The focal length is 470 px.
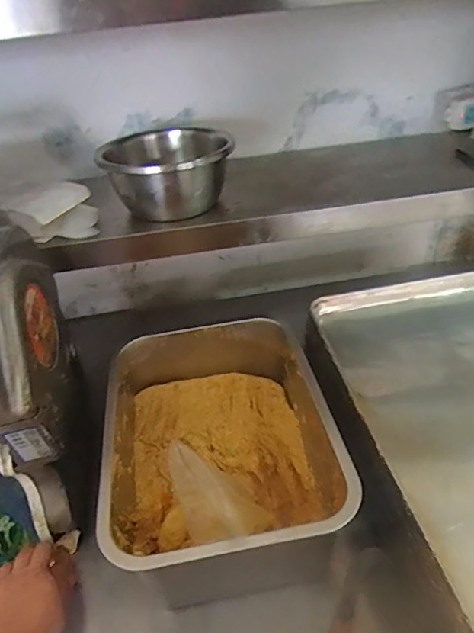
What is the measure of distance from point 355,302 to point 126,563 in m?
0.514

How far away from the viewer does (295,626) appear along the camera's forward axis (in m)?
0.515

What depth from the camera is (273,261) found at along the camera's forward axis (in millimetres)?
1033

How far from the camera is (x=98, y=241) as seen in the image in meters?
0.625

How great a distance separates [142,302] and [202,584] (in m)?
0.629

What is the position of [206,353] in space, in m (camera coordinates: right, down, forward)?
(-0.047, 0.057, 0.725)

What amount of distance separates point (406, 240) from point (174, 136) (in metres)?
0.583

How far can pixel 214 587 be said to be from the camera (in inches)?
21.21

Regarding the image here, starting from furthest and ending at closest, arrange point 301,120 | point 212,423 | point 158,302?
1. point 158,302
2. point 301,120
3. point 212,423

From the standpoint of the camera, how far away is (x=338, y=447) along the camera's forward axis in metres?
0.515

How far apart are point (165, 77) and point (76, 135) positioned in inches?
10.00

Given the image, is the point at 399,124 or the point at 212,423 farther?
the point at 399,124

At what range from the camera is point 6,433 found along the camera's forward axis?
17.75 inches

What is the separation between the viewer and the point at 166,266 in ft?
3.276

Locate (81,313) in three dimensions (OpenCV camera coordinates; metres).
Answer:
(-0.345, -0.006, 1.039)

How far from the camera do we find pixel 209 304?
108.1 centimetres

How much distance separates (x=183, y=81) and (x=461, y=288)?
2.357 ft

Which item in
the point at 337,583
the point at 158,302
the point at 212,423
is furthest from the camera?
the point at 158,302

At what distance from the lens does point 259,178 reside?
80.4cm

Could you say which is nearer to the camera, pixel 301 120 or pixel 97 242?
pixel 97 242

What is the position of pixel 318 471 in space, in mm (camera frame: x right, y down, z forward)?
(102, 194, 586)

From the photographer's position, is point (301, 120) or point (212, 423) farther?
point (301, 120)

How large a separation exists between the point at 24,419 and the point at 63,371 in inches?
4.89
